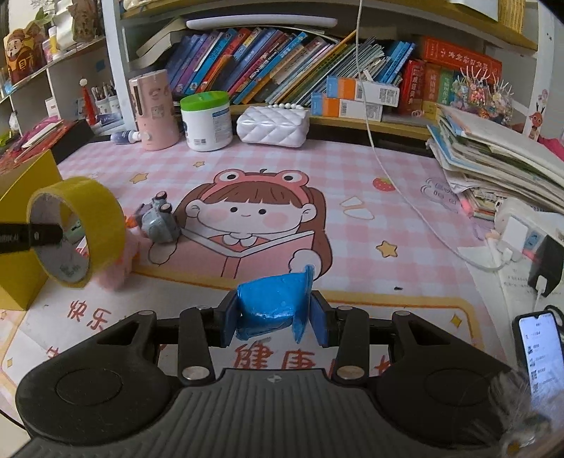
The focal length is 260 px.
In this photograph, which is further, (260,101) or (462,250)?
(260,101)

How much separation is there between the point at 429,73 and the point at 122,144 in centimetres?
74.9

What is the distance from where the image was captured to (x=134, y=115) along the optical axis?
53.7 cm

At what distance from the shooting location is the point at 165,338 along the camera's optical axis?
8.3 cm

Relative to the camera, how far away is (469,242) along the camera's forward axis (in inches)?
10.76

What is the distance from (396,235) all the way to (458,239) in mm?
93

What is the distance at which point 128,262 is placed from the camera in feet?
0.789

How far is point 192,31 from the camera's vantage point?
467 millimetres

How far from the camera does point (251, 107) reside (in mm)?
468

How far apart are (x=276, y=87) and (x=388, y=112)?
0.826 feet

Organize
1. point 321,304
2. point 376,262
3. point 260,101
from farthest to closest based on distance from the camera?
point 260,101 → point 376,262 → point 321,304

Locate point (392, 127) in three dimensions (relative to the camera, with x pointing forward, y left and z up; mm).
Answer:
(458, -241, 213)

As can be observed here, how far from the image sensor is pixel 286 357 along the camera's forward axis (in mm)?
194

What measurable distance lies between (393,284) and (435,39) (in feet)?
1.771

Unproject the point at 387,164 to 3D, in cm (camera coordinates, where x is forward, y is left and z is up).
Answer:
(42.1, -20.4, 12.2)

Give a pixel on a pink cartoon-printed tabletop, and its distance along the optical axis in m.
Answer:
[353,183], 0.373 m

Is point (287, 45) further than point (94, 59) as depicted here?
No

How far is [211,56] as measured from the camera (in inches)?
19.32
